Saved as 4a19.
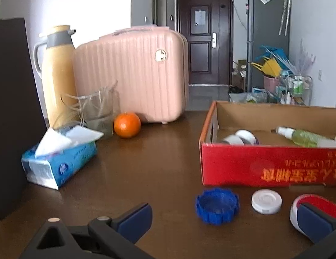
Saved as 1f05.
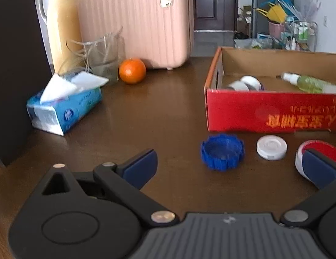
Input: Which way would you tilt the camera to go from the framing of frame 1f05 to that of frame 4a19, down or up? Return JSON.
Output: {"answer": "up"}
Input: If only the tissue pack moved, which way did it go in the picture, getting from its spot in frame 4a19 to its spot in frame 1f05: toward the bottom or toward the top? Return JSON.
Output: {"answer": "toward the top"}
